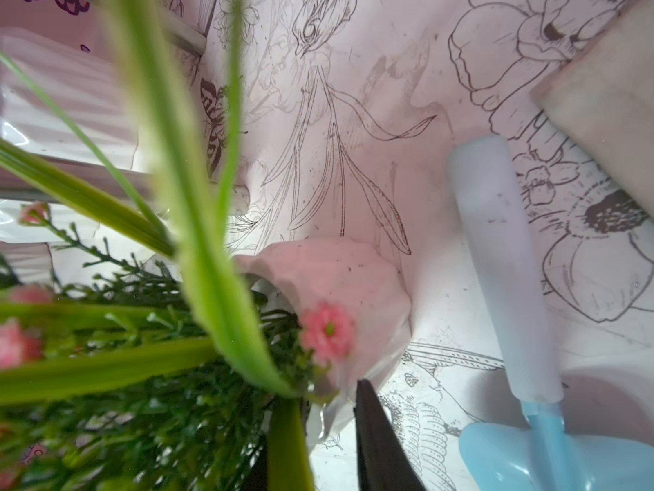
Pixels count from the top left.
Question: Check whether the distance from the camera to the spot at (x=266, y=148) exceeds 10 cm.
Answer: Yes

Question: Under 20 cm from the camera, the spot at (x=584, y=34)?
Answer: Yes

Question: How far is the spot at (x=266, y=148) away from the spot at (x=482, y=88)?
Answer: 15.4 cm

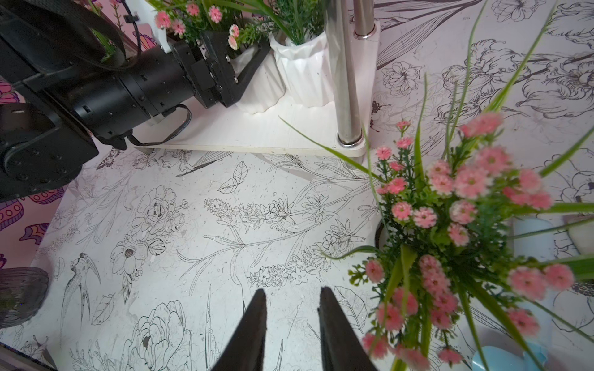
Question: Check whether the distance from the camera to the spot at (x=54, y=101) exceeds 30 cm.
Answer: No

Question: Under 9 cm from the camera, the spot at (x=191, y=36)?
Answer: No

Question: How far is the spot at (x=54, y=101) away from the spot at (x=496, y=74)?
Answer: 49.5 cm

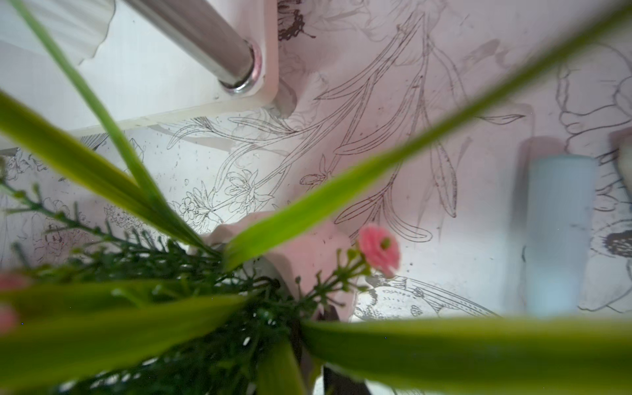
Question: Check whether the distance from the camera to the spot at (x=512, y=85) exceeds 24 cm.
Answer: No

Question: Under 10 cm from the camera, the spot at (x=331, y=341)?
Answer: Yes

Question: How far is the spot at (x=477, y=152) away from the spot at (x=197, y=82)?
Answer: 18.9 cm

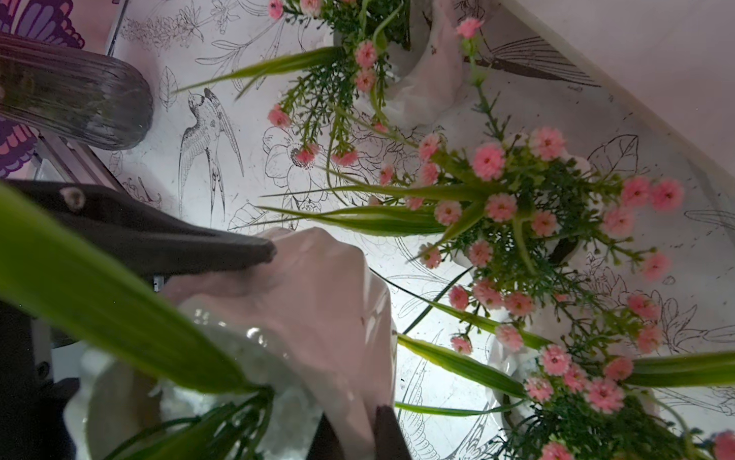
Question: Check whether the distance from the camera to the spot at (x=190, y=1) exceeds 90 cm.
Answer: No

Question: Under 76 cm from the camera, the spot at (x=122, y=29)?
Answer: Yes

Question: How far is the spot at (x=190, y=1) away from the spot at (x=375, y=51)?
Answer: 35.7 cm

